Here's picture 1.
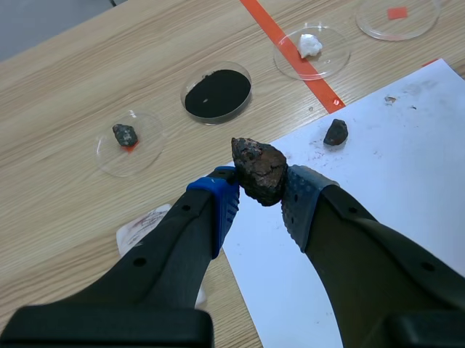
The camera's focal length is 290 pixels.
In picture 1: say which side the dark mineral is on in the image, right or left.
Right.
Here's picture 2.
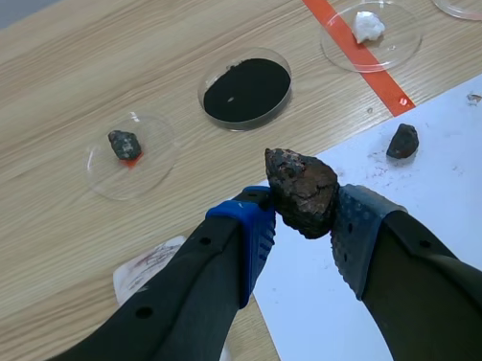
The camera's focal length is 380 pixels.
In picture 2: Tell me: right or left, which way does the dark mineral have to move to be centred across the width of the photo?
Left.
